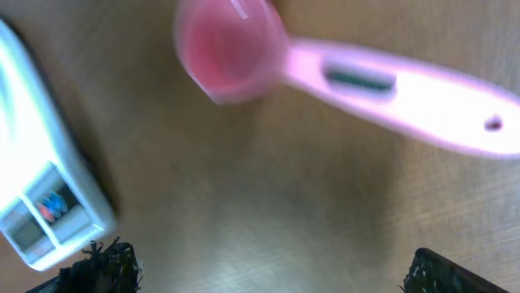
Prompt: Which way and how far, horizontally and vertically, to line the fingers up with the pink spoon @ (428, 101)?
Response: right 2.1 inches, up 1.9 inches

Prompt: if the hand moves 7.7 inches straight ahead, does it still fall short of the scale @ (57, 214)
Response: no

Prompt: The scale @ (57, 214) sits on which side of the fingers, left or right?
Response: left

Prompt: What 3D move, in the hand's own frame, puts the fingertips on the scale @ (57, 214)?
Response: left 6.9 inches, down 2.5 inches, forward 4.4 inches

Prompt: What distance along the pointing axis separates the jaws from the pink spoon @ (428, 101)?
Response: 1.0 inches

